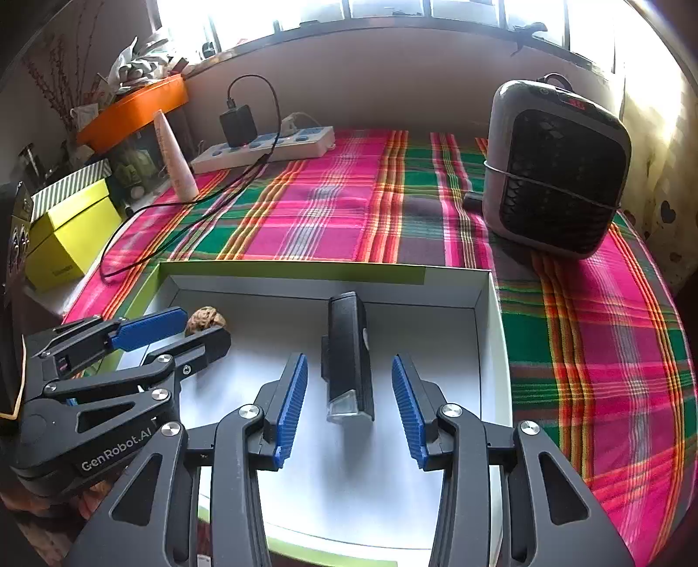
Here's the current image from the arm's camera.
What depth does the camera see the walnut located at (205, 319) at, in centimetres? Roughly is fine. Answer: I'd estimate 15 centimetres.
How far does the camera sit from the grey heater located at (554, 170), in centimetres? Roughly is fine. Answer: I'd say 13 centimetres.
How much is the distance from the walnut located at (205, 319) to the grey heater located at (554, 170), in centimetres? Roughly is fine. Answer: They're about 25 centimetres apart.
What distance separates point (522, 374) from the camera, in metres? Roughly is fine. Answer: About 0.13 metres.
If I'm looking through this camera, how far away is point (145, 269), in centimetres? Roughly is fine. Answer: That's 24 centimetres.
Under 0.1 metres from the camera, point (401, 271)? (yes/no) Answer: No.
